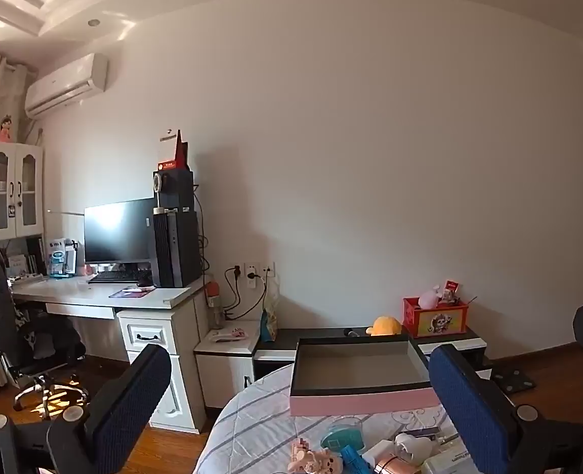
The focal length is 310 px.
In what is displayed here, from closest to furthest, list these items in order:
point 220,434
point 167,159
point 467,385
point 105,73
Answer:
point 467,385 → point 220,434 → point 167,159 → point 105,73

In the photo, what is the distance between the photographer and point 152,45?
1.72 meters

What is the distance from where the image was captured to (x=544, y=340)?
5.258 feet

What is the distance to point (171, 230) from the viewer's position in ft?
4.63

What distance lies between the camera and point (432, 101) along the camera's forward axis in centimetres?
160.0

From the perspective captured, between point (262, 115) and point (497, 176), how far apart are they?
1.46 metres

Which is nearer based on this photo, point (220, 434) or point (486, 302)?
point (220, 434)

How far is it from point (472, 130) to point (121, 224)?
216.1 centimetres

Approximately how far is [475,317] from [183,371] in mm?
1687

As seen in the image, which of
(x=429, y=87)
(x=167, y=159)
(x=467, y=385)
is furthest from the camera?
(x=429, y=87)

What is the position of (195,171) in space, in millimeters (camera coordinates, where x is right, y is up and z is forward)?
(-561, 386, 1734)

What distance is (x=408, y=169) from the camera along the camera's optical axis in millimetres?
1639

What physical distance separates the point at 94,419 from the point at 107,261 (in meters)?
1.90

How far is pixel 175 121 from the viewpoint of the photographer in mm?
1731

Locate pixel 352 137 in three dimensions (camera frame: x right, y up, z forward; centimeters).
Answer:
(33.6, 55.7, 165.5)

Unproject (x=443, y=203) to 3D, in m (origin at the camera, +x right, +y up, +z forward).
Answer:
(0.864, 0.202, 1.630)

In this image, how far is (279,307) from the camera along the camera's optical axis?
173.8 cm

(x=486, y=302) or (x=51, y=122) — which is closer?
(x=486, y=302)

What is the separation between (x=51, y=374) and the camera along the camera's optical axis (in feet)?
4.30

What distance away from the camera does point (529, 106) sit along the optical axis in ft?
5.02

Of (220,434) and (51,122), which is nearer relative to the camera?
(220,434)

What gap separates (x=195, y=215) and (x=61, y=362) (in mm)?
1205

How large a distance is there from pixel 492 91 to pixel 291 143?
4.494 ft
